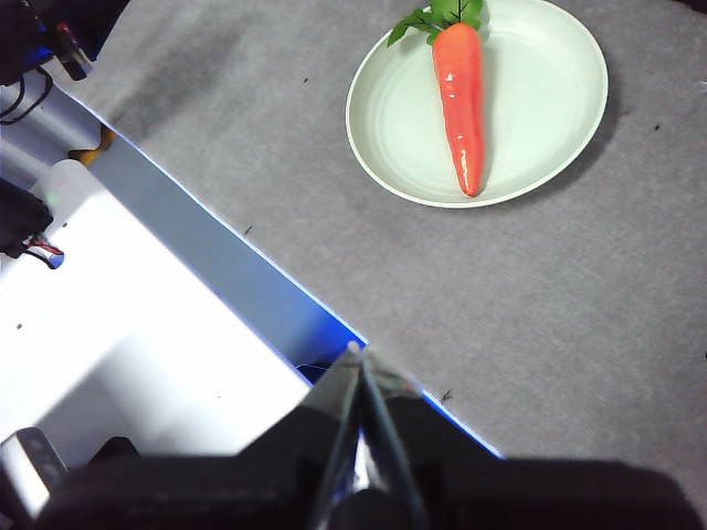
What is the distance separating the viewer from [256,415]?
392mm

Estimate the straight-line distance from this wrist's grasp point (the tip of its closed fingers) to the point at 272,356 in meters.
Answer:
0.296

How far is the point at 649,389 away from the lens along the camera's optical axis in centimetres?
30.8

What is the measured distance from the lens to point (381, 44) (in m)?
0.426

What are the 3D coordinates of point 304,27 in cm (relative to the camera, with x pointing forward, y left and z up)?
(49.4, 5.7, 23.4)

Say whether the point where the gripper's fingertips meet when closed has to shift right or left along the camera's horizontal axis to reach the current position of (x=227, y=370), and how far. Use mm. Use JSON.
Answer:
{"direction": "left", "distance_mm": 111}

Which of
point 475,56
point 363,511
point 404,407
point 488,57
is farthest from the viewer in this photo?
point 488,57

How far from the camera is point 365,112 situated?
429 millimetres

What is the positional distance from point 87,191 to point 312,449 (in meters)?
0.547

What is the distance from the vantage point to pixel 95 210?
521mm

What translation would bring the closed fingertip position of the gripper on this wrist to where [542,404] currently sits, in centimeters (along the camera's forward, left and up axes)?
(18.8, -11.6, -6.5)

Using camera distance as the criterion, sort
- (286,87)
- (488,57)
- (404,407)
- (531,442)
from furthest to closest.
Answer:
(286,87) > (488,57) > (531,442) > (404,407)

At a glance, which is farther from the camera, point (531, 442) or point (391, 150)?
point (391, 150)

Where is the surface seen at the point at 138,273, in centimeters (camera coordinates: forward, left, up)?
(46.5, 20.8, -0.9)

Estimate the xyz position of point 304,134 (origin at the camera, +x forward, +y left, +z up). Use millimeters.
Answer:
(450, 52, 117)

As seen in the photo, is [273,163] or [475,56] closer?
[475,56]

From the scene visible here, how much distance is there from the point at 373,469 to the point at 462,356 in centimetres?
25.0

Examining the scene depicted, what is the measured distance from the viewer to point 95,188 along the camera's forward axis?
53.3 centimetres

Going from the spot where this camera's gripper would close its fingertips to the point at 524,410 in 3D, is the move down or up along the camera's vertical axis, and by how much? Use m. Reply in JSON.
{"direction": "down", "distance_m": 0.069}

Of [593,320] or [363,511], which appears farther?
[593,320]

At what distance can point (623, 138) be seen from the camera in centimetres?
36.6

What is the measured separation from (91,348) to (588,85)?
1.503 ft

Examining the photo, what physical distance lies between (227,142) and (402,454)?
0.437 metres

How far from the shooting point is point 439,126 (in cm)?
40.9

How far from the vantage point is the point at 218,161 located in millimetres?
466

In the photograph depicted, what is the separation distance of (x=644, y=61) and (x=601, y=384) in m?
0.249
